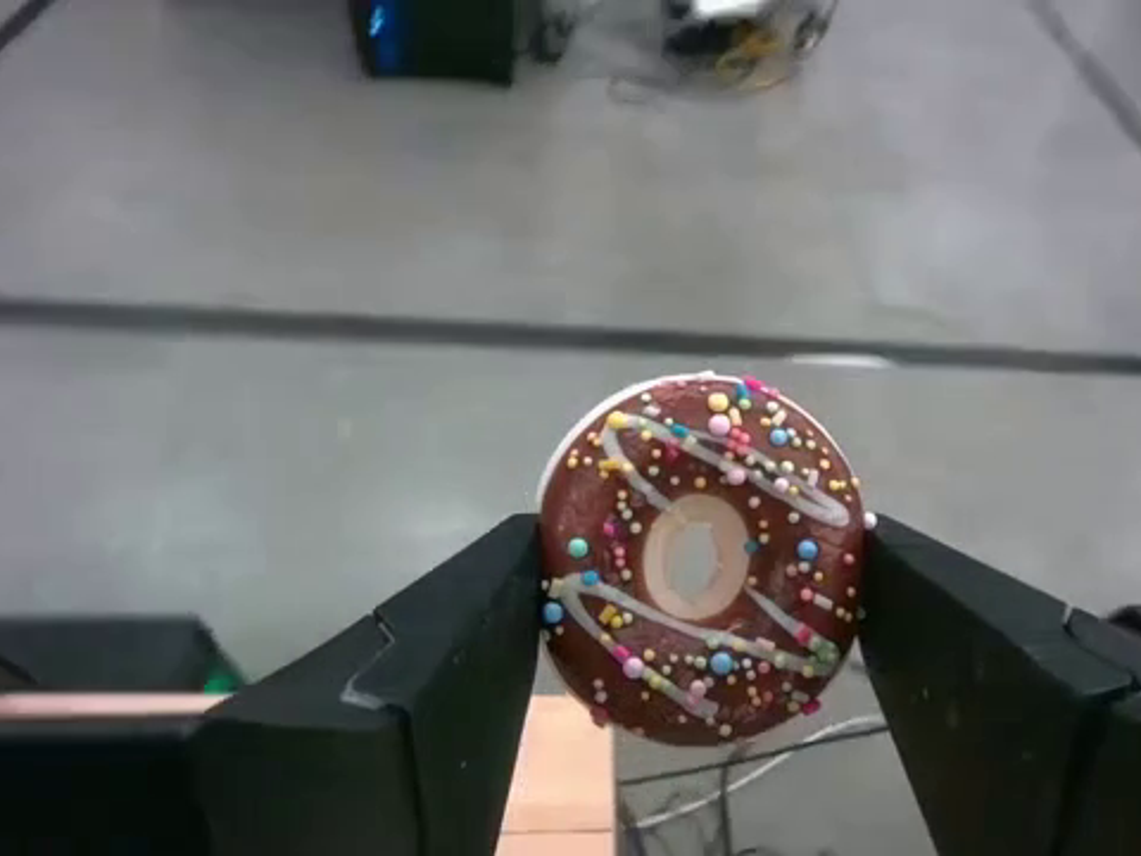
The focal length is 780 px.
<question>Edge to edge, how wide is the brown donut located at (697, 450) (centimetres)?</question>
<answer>4.0</answer>
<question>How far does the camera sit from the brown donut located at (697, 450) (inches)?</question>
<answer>3.9</answer>
